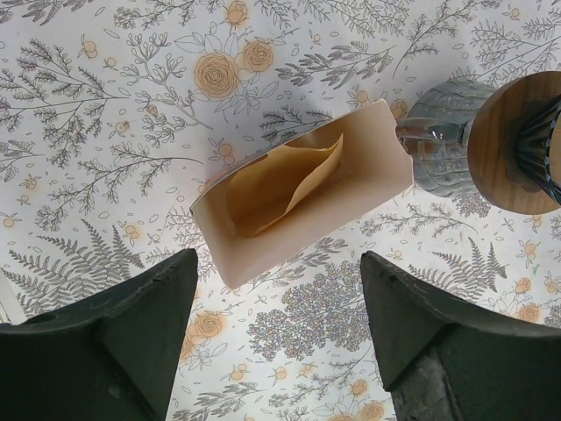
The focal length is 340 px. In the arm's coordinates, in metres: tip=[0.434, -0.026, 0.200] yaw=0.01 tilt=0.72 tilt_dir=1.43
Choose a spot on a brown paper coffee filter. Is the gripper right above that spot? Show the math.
Brown paper coffee filter: pixel (266, 189)
Where the gripper would land: (256, 206)
Offset right in the picture ~ 0.007 m
Offset up in the picture ~ 0.018 m
Picture right, in the arm's axes = (cos(yaw), sin(yaw)) = (cos(0.01), sin(0.01)) = (1.000, 0.010)
Picture up, in the arm's axes = (-sin(yaw), cos(yaw)) = (-0.010, 1.000)
Move = offset right * picture right + offset up * picture up = 0.007 * (1.000, 0.010) + 0.018 * (-0.010, 1.000) = (0.007, 0.018) m
Goal = tip + move = (0.434, -0.026) + (0.007, 0.018) = (0.441, -0.008) m
Distance to move = sqrt(0.007**2 + 0.018**2) = 0.019 m
Lined up (within 0.02 m)? 0.019 < 0.02, so yes
